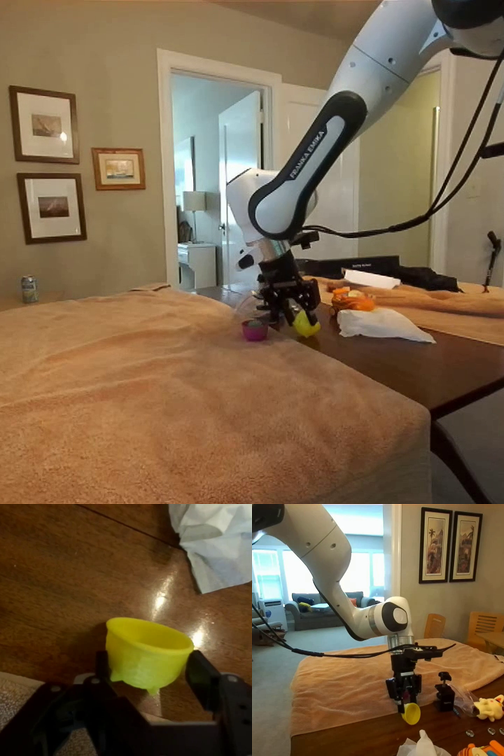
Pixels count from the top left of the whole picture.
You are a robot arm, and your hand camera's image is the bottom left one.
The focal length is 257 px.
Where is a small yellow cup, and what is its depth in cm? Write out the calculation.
Pixel: (146, 657)
Endpoints: (105, 642), (183, 669)
Apparent size = sqrt((183 - 105)^2 + (669 - 642)^2) = 83 px
True size: about 4.9 cm
Depth = focal length * true size / apparent size = 257 * 4.9 / 83 = 15.2 cm
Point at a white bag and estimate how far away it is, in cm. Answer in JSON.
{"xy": [244, 546], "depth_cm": 21.0}
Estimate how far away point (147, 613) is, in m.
0.207
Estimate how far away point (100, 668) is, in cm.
14.0
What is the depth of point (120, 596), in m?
0.203
